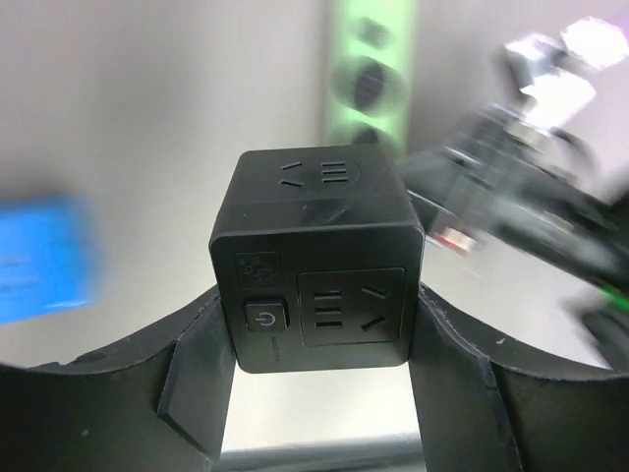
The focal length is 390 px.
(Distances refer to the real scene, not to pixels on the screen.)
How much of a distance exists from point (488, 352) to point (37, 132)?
11.35 inches

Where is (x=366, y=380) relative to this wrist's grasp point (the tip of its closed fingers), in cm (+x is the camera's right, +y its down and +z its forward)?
(4.5, 12.2, 22.8)

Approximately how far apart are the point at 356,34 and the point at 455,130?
12.3 cm

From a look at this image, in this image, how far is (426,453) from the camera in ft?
0.36

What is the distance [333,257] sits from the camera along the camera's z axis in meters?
0.10

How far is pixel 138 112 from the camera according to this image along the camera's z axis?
261mm

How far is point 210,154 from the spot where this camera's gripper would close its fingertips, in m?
0.17

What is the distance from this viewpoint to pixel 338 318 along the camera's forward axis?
0.12m

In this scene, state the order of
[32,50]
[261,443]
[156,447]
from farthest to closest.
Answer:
[261,443] → [32,50] → [156,447]

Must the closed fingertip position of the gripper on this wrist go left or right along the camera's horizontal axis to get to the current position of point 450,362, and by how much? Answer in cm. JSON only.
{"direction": "right", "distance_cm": 3.0}

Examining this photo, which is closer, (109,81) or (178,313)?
(178,313)

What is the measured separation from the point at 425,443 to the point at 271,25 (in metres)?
0.28

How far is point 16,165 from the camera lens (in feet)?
0.80

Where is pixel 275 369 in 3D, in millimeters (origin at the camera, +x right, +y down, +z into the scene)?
(-15, 44, 128)

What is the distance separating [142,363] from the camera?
70 mm

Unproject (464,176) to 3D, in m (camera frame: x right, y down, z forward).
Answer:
(0.097, -0.040, 0.257)

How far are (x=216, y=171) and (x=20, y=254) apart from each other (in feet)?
0.45

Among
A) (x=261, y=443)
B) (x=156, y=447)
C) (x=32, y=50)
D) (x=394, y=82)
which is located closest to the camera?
(x=156, y=447)

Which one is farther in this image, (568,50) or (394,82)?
(394,82)

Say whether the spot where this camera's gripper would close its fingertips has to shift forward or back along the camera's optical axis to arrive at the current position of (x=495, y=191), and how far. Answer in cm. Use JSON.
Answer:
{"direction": "forward", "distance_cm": 10.3}

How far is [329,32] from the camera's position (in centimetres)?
29.2

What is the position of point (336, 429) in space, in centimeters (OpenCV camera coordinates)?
(1.7, 19.1, 37.9)

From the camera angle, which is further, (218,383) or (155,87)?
(155,87)

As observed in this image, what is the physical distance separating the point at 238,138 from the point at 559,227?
0.764 feet

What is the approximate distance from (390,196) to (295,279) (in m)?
0.04

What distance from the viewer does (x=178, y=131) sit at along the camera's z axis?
0.27 metres

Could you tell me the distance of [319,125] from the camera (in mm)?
305
